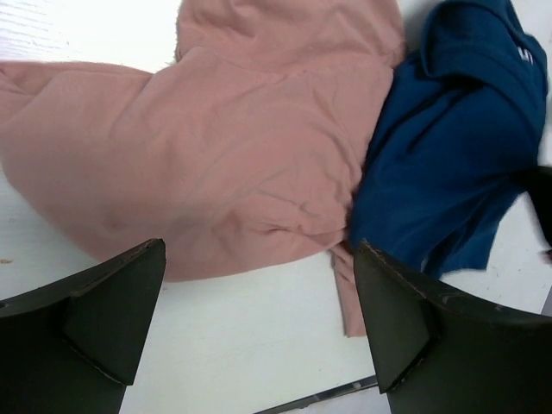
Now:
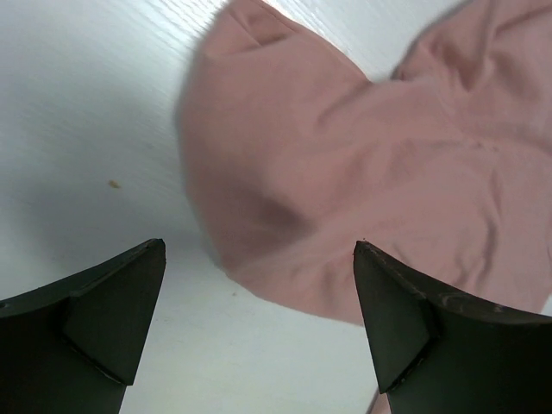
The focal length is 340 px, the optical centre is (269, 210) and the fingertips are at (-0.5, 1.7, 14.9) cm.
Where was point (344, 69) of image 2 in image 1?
[121, 80]
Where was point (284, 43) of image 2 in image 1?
[52, 84]
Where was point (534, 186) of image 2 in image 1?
[361, 83]
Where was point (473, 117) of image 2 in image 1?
[268, 56]
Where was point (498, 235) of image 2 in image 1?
[341, 141]
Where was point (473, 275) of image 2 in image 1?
[344, 180]
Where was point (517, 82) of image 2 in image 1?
[283, 11]
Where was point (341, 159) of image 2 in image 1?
[156, 152]
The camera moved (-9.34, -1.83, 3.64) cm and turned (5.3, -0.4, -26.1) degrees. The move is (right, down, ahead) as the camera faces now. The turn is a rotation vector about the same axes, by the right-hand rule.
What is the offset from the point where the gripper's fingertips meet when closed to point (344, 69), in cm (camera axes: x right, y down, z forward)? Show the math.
Match in image 1: (121, 80)
Lens distortion: small
Without the rotation = (121, 80) rotated by (-5.3, 0.4, 26.1) degrees = (192, 66)
Parallax in x = 192 - 344 = -152 px
Pixels from centre = 192 - 269 = -77 px
Depth = (focal length * move right - pixels from centre * move ahead) / parallax = (340 * (-9.34) - (-77) * 3.64) / (-152) = (-3175.6 - (-280.28)) / (-152) = -2895.32 / (-152) = 19.0 cm
Right of the camera = (x - centre x) * depth / focal length = (344 - 269) * 19.0 / 340 = 4.2 cm
Down from the camera = (y - centre y) * depth / focal length = (69 - 210) * 19.0 / 340 = -7.9 cm
Offset = (right, down, depth) - fingertips = (4.2, -7.9, 19.0) - (-0.5, 1.7, 14.9) = (4.7, -9.6, 4.1) cm
Between the fingers? no
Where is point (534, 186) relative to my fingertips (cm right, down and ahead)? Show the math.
Match in image 1: (361, 83)
Lens distortion: small
Without the rotation = (361, 83) rotated by (-5.3, 0.4, 26.1) degrees = (400, 169)
Parallax in x = 400 - 534 = -134 px
Pixels from centre = 400 - 269 = 131 px
Depth = (focal length * move right - pixels from centre * move ahead) / parallax = (340 * (-9.34) - 131 * 3.64) / (-134) = (-3175.6 - 476.84) / (-134) = -3652.44 / (-134) = 27.3 cm
Right of the camera ~ 21.6 cm
Down from the camera ~ -1.9 cm
Offset = (right, down, depth) - fingertips = (21.6, -1.9, 27.3) - (-0.5, 1.7, 14.9) = (22.1, -3.6, 12.4) cm
Between the fingers? no
